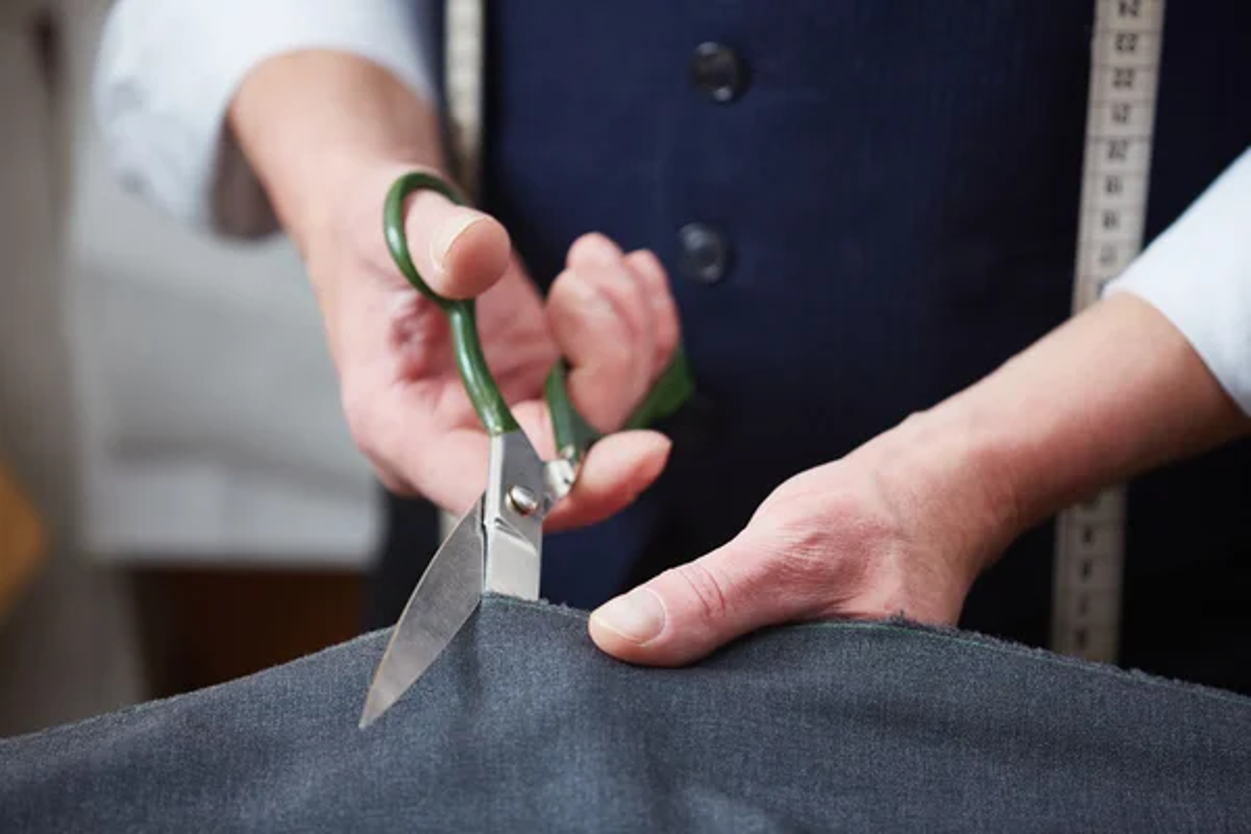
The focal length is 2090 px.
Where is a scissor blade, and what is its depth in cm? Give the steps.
Location: (430, 616)
Endpoints: (365, 726), (480, 499)
Size in the image = sqrt((480 - 365)^2 + (726 - 499)^2) = 254 px
True size ≈ 7.1 cm
Distance from the camera = focal length * true size / size in the image = 2090 * 7.1 / 254 = 58.4 cm
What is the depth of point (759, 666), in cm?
58.9
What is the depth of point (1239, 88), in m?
0.751
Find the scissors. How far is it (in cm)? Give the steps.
Location: (507, 493)
Endpoints: (365, 726), (461, 201)
Size in the image = sqrt((461 - 365)^2 + (726 - 201)^2) = 534 px
True size ≈ 15.9 cm
Distance from the camera = focal length * true size / size in the image = 2090 * 15.9 / 534 = 62.2 cm
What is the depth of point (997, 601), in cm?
80.0
